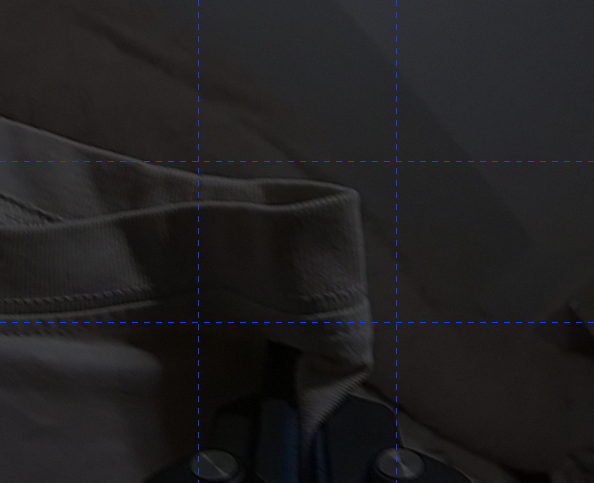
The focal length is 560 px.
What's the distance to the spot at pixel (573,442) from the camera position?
Around 44 inches
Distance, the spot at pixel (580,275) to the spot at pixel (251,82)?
Around 37 inches
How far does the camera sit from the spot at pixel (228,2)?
Around 35 inches
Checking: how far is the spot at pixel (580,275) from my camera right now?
Around 50 inches
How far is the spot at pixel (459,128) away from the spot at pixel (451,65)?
Around 5 inches
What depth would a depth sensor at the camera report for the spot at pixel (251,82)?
Around 34 inches
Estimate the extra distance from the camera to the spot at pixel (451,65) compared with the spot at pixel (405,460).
Around 36 inches
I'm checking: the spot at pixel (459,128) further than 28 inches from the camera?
Yes
